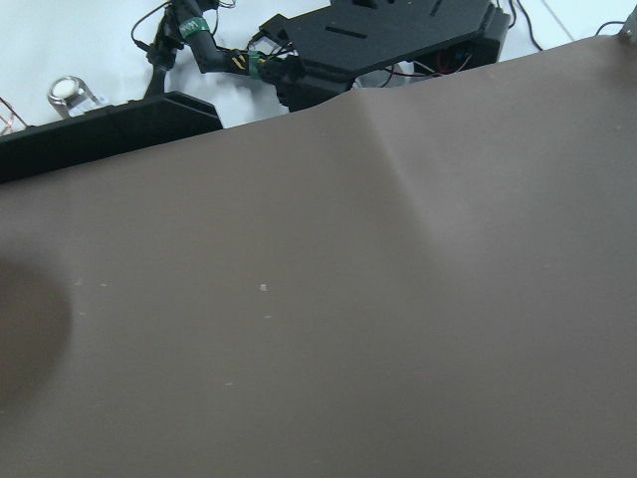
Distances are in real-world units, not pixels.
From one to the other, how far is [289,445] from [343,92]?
0.376 m

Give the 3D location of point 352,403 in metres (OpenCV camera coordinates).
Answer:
(0.027, 0.130, 0.372)

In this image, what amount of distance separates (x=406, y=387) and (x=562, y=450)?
4.73 inches

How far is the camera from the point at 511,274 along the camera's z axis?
1.343 feet

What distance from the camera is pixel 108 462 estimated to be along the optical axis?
0.370m

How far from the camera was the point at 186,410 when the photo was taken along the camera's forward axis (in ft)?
1.255

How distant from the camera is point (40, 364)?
41.5cm

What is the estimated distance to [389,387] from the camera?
0.375 m

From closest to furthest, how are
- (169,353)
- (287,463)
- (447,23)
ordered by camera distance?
(287,463) → (169,353) → (447,23)

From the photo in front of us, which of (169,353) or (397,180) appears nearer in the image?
(169,353)

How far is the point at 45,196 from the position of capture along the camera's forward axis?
506 millimetres

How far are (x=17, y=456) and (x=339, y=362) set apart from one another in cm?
27.7

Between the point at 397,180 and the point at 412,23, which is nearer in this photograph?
the point at 397,180

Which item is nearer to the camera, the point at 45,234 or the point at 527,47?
the point at 45,234

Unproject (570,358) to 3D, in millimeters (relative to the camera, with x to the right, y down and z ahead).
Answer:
(202, 94, 371)

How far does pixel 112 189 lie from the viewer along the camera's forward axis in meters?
0.501

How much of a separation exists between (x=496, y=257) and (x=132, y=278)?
1.120ft

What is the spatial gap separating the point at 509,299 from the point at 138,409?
328 mm

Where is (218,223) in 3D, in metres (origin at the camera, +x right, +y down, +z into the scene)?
(-0.101, -0.018, 0.466)

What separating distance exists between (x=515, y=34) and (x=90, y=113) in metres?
0.599

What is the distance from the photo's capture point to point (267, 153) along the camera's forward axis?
0.501 metres

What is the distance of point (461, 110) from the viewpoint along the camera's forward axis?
1.651ft

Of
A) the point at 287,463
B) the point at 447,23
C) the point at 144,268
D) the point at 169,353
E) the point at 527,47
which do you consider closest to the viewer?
the point at 287,463
